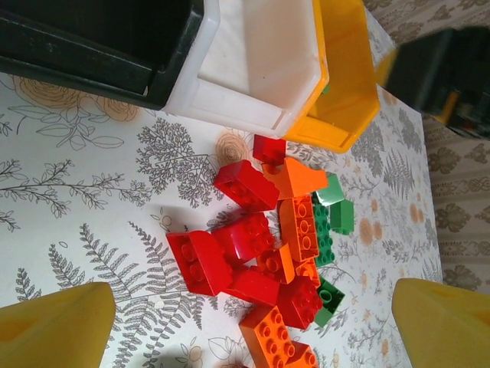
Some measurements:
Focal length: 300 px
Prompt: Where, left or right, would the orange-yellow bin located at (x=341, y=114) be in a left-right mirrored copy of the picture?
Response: left

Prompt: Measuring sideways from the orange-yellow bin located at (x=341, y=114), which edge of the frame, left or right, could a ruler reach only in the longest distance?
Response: left

